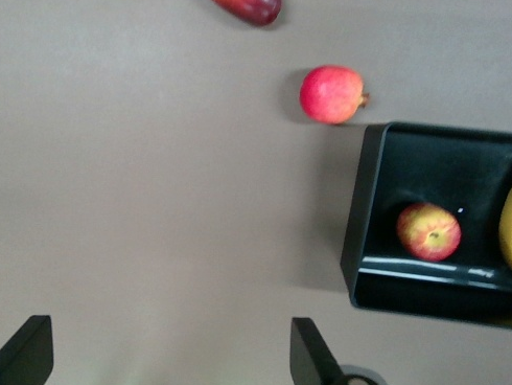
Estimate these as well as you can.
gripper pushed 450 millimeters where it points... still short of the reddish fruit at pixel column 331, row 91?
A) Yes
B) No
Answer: B
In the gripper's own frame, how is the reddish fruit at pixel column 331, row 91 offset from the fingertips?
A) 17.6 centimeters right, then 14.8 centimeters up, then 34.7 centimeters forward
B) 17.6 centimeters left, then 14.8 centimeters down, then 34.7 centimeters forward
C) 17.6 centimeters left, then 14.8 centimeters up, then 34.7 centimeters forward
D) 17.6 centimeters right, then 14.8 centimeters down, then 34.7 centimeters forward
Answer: A
